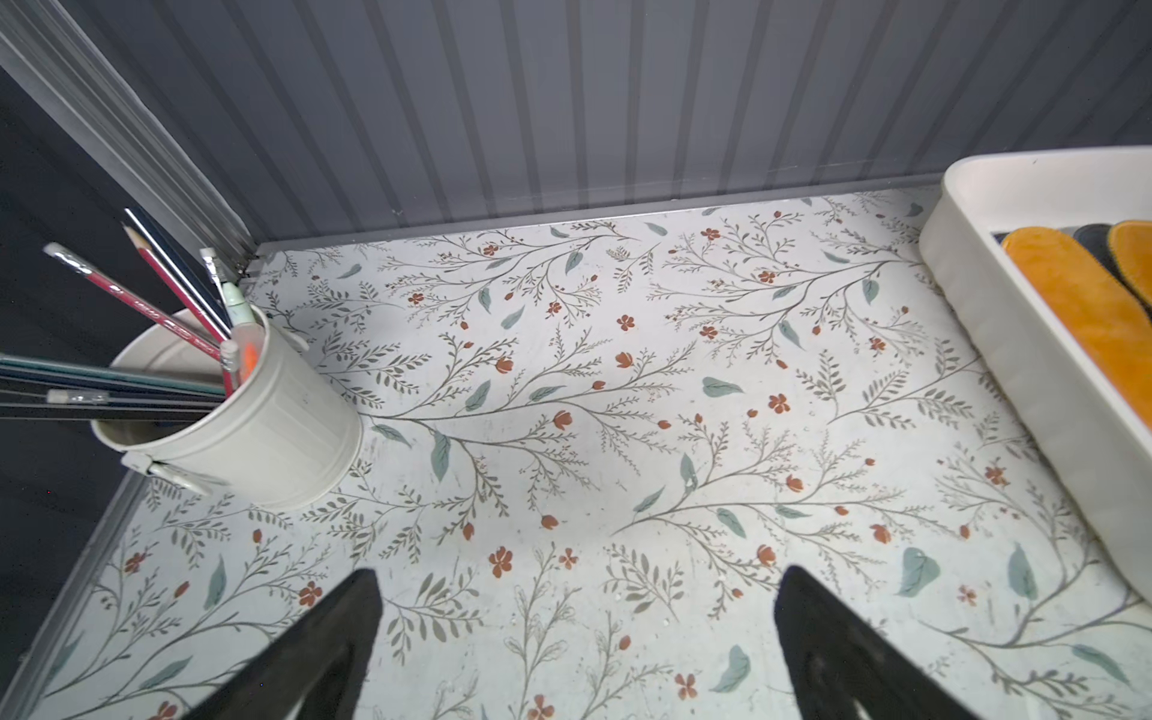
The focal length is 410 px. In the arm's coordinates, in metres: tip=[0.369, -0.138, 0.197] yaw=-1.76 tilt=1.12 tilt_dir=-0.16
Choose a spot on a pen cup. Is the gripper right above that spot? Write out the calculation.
Pen cup: pixel (273, 448)
Where the gripper would land: (597, 648)
Gap right in the image ≈ -0.199 m
Gap up in the image ≈ 0.095 m
Image right, in the arm's axes = (cos(yaw), sin(yaw)) = (cos(-1.76), sin(-1.76)) = (-0.188, -0.982)
Image up, in the arm's axes = (-sin(yaw), cos(yaw)) = (0.982, -0.188)
Move = gap right × image right + gap up × image up = -0.199 × (-0.188, -0.982) + 0.095 × (0.982, -0.188) = (0.131, 0.178) m
Goal = tip + move = (0.369, -0.138) + (0.131, 0.178) = (0.500, 0.040) m
Length of the move = √(0.131² + 0.178²) = 0.221 m
Lined up (within 0.02 m)? 0.221 ≥ 0.02, so no
